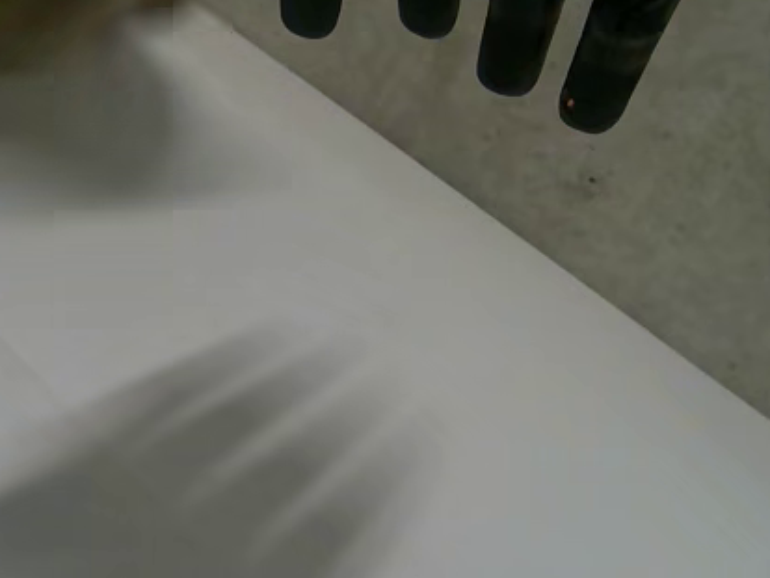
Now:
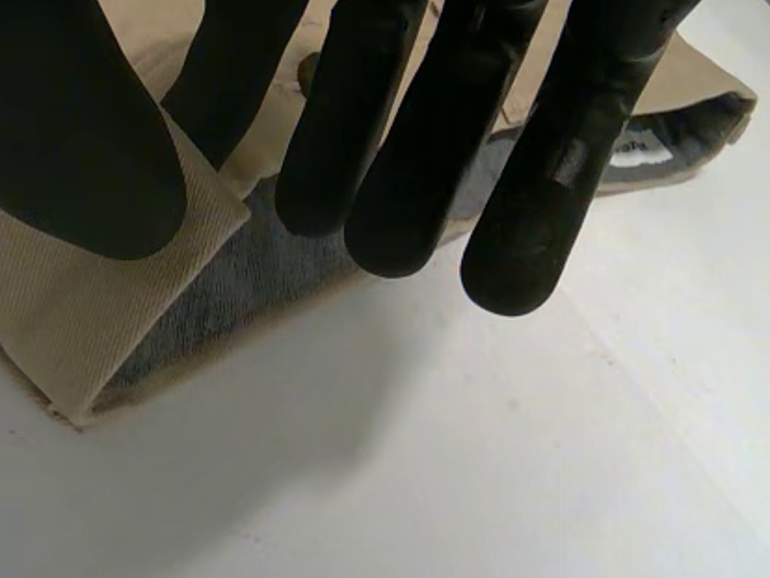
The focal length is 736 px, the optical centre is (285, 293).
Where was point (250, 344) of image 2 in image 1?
out of view
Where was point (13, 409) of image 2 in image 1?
out of view
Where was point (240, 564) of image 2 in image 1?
out of view
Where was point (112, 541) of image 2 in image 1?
out of view
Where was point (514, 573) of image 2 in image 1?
out of view
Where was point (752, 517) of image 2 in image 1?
out of view
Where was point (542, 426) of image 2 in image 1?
out of view
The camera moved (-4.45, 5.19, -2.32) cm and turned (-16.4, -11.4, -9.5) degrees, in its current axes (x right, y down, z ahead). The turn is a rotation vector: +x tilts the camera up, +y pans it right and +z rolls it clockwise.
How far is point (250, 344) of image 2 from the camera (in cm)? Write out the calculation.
In image 1: out of view, so can't triangulate
Estimated depth ≈ 16.8 cm
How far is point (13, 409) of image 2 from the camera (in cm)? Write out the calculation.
In image 1: out of view, so can't triangulate
Estimated depth ≈ 13.9 cm
